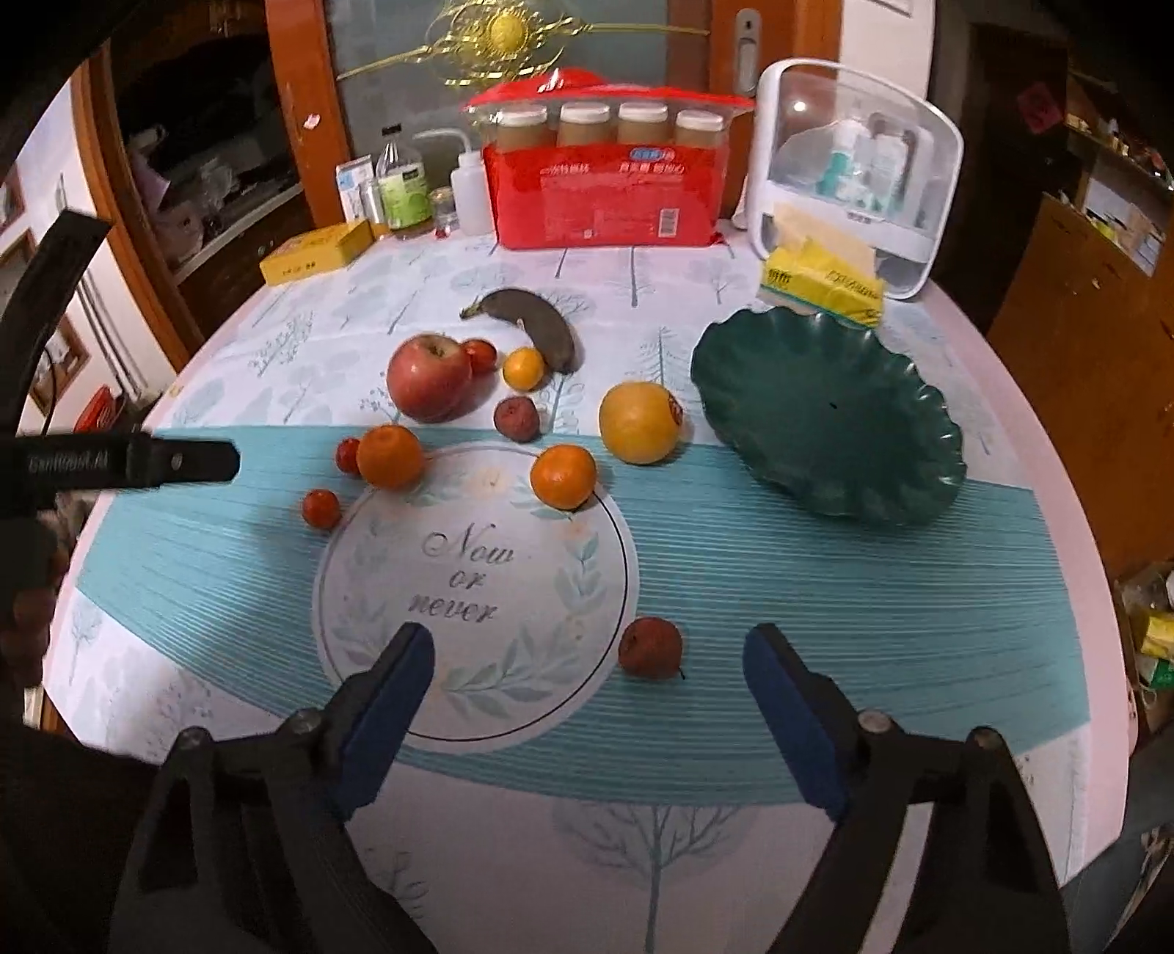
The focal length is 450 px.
Q: Which direction, left or right, would you tug the yellow box at (316, 252) to get it nearer the middle of the image? Return JSON.
A: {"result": "right"}
Q: If a robot used the red apple's position as its estimate of where the dark red fruit at (650, 646) is, which way would that estimate be off in the image, left or right? Return JSON.
A: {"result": "left"}
Q: Which way would a fan aimed from the red apple at the dark red fruit at (650, 646) push the air, right or left as seen by the camera? Return JSON.
A: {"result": "right"}
Q: If this photo were rotated 180 degrees, would the empty dark green plate at (830, 419) end up right of centre? Return JSON.
A: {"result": "no"}
